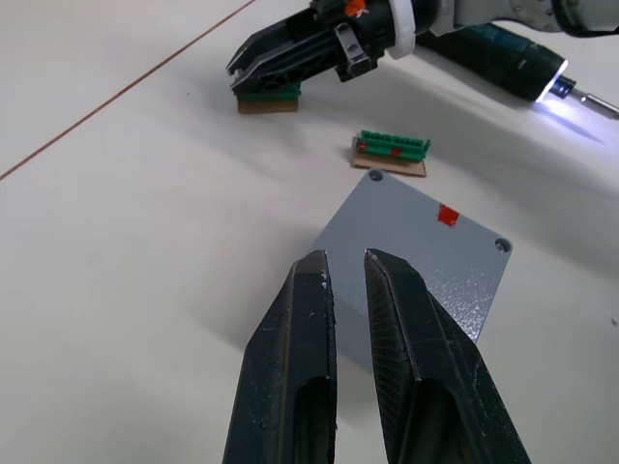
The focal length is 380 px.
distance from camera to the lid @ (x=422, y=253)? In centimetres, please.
It's about 16.7 centimetres away.
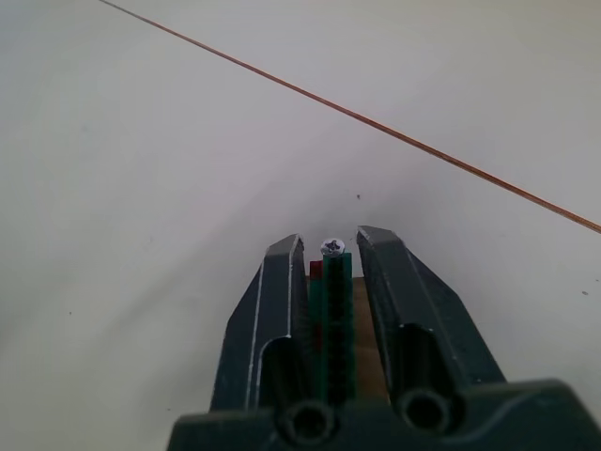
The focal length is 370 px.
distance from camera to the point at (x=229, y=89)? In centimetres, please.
It's about 18.5 centimetres away.
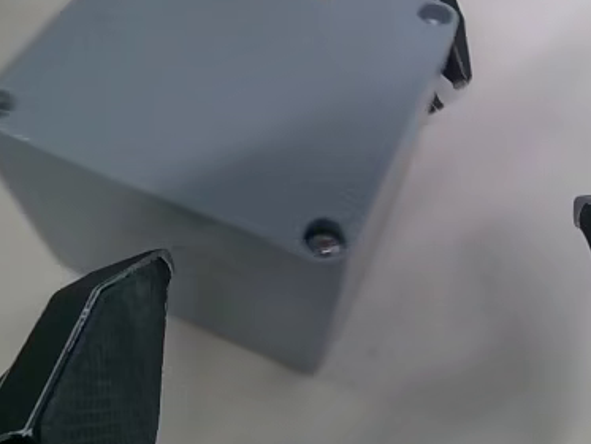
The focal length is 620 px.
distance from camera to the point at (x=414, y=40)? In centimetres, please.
It's about 13.1 centimetres away.
